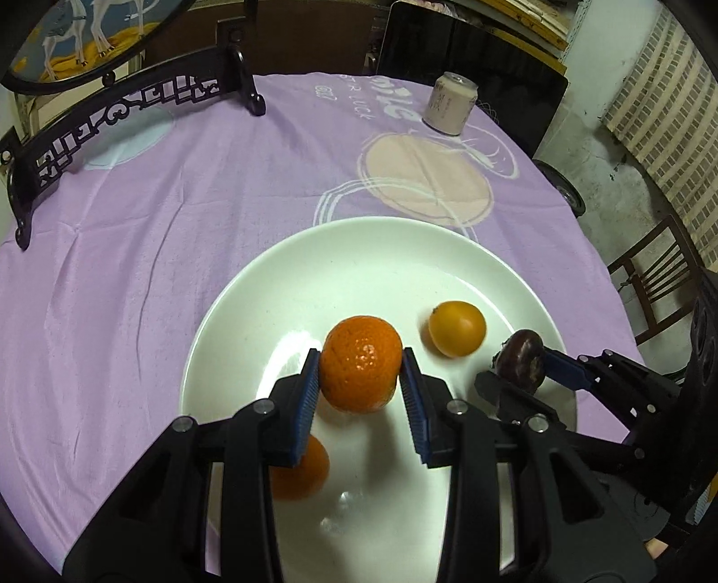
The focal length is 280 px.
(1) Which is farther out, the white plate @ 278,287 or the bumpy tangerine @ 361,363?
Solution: white plate
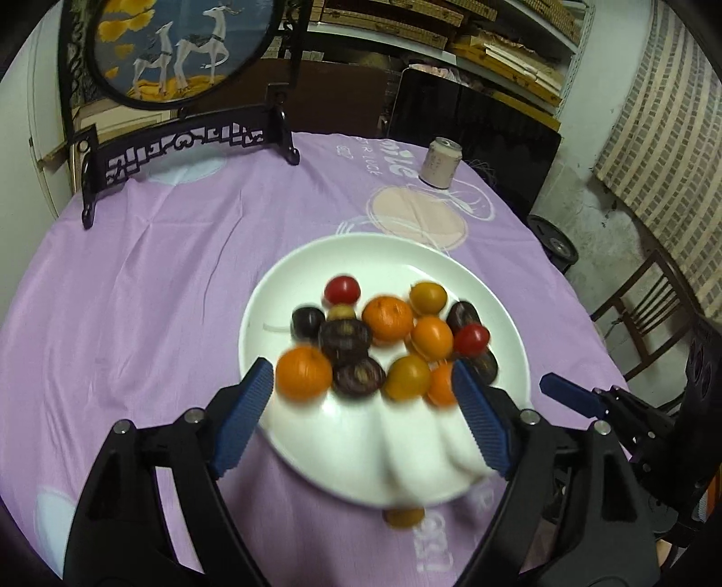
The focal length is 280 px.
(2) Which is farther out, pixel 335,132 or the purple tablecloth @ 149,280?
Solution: pixel 335,132
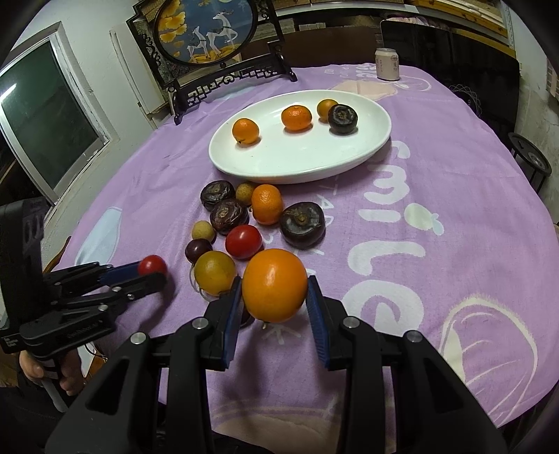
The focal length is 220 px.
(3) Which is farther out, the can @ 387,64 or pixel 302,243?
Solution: can @ 387,64
